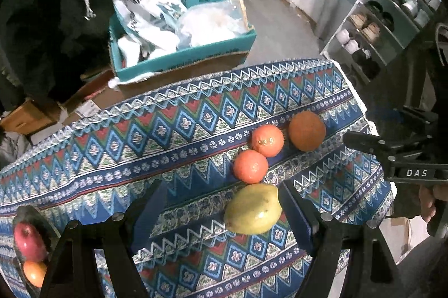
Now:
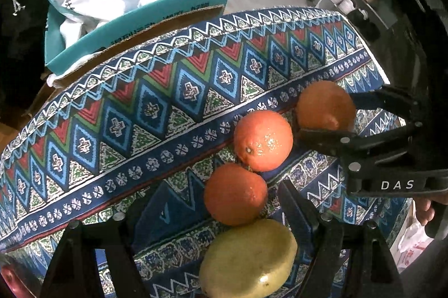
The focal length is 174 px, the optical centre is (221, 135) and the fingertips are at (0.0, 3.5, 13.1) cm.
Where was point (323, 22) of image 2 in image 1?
[316, 70]
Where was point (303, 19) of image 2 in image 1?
[302, 68]
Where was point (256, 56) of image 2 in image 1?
[267, 94]
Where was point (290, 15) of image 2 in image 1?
[293, 66]
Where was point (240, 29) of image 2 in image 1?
[260, 77]
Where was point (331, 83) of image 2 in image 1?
[314, 114]
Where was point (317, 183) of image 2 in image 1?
[301, 175]
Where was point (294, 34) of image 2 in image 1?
[294, 80]
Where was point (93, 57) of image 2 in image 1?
[154, 75]
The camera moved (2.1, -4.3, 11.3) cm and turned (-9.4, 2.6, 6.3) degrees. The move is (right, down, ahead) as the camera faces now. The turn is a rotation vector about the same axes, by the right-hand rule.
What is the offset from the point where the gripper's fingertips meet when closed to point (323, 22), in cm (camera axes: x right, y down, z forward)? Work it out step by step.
Same point in image 1: (316, 70)
Lens distortion: too large to triangulate
Depth by eye ~ 18.9 cm
Right of the camera ~ 15.6 cm
Down from the camera ~ -17.4 cm
From the fingertips = (right, down, depth) - fingertips = (15.6, -17.4, 18.9) - (0.0, 3.5, 13.1) = (15.6, -20.9, 5.8) cm
Would the fingertips close on that exact spot? no
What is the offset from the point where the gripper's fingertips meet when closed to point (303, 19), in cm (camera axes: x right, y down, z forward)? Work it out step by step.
Same point in image 1: (302, 68)
Lens distortion: too large to triangulate
Depth by eye ~ 18.4 cm
Right of the camera ~ 11.6 cm
Down from the camera ~ -16.5 cm
From the fingertips = (right, down, depth) - fingertips = (11.6, -16.5, 18.4) - (0.0, 3.5, 13.1) = (11.6, -20.0, 5.3) cm
Would the fingertips close on that exact spot? no
